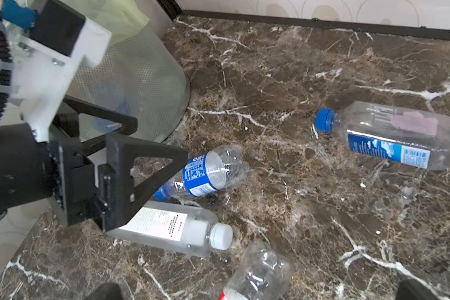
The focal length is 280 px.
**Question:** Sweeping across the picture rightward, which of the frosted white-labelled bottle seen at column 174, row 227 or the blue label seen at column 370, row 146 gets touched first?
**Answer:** The frosted white-labelled bottle.

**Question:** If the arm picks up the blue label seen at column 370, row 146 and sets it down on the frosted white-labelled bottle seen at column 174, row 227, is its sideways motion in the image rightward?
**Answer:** No.

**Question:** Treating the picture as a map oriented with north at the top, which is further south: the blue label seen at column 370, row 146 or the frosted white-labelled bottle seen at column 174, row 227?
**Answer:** The frosted white-labelled bottle.

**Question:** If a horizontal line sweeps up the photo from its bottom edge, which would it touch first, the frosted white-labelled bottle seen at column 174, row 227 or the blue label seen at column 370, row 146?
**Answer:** The frosted white-labelled bottle.

